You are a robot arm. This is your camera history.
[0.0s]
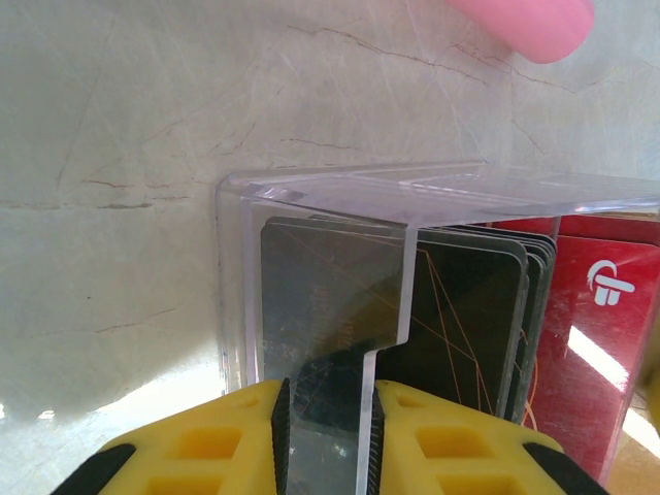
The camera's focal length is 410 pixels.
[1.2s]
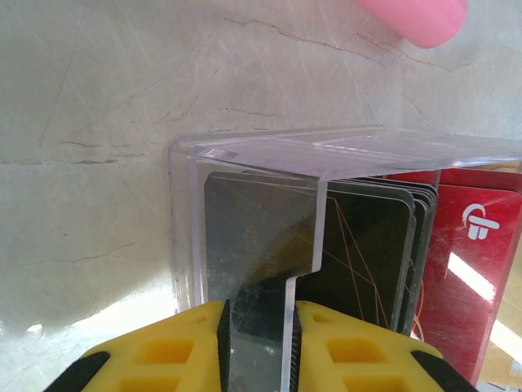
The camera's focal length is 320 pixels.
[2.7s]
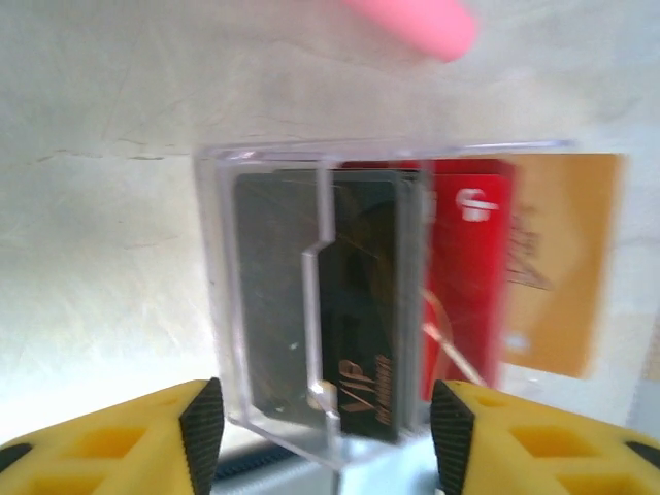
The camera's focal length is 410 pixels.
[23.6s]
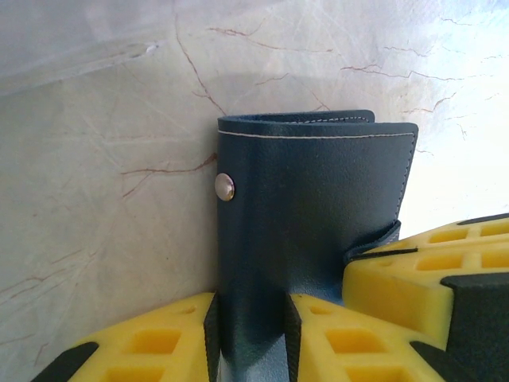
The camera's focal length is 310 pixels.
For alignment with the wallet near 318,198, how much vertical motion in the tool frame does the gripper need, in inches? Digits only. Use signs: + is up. 1.3
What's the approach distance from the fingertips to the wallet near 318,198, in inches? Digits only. 0.3
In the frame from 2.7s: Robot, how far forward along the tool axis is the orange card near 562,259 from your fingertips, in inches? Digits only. 2.5
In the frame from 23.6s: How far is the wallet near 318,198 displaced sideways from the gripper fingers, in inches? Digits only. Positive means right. 0.7
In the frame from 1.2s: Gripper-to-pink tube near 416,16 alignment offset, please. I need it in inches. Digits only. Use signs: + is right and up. 2.1, 3.2
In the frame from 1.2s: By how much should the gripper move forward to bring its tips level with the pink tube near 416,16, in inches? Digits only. 2.2
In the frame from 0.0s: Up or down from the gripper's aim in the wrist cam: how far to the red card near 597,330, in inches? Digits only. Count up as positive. 0.6
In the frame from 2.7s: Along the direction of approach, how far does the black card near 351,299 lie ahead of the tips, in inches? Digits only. 1.5
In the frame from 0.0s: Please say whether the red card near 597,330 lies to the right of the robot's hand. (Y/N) Y
